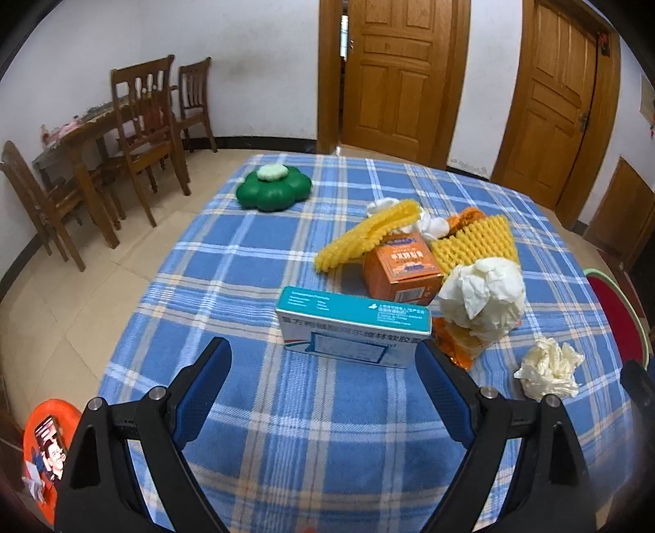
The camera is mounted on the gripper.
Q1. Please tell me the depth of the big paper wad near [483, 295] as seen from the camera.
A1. approximately 0.11 m

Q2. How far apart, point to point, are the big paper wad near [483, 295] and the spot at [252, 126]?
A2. approximately 2.19 m

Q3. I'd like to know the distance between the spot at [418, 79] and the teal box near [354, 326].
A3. approximately 1.98 m

